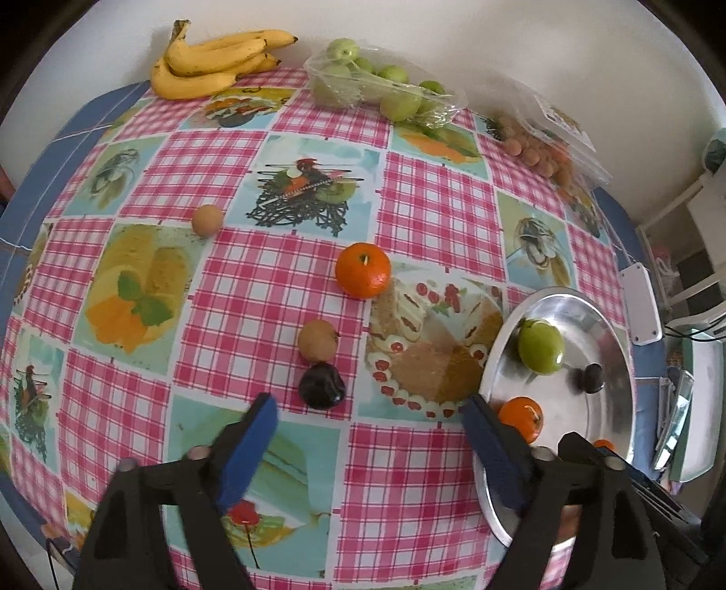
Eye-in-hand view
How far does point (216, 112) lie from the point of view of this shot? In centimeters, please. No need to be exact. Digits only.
23
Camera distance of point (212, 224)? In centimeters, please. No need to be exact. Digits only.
18
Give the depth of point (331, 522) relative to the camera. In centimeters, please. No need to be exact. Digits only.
15
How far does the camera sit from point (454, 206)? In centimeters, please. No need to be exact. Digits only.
25
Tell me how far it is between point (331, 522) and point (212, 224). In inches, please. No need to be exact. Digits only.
9
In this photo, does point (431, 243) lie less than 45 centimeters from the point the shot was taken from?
Yes.
